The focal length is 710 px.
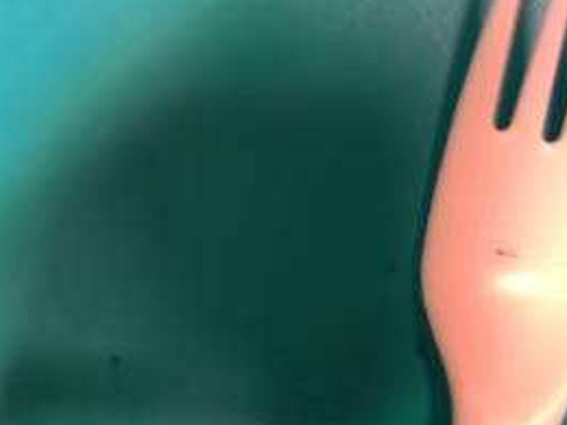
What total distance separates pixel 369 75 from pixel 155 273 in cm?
3.8

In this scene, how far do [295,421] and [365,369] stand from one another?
1.2cm

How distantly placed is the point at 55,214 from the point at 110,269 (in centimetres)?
1.0

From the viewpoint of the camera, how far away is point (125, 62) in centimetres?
9.4

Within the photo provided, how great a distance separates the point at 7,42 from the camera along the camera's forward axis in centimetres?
9.5

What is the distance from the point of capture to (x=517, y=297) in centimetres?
8.6

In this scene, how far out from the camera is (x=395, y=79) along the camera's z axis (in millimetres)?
90

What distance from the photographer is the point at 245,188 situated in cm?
9.4

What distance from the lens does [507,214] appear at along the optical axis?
86 mm

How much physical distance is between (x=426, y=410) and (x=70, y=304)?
51mm

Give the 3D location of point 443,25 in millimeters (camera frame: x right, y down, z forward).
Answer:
(20, -23, 89)

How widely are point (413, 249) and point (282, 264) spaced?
1.7cm

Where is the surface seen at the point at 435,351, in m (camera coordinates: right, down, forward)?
(0.020, 0.019, 0.093)

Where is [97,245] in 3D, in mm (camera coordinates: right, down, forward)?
(-25, 5, 96)

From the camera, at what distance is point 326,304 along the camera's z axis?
0.308ft

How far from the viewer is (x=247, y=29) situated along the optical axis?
0.09m

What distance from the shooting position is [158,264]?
9.6 centimetres
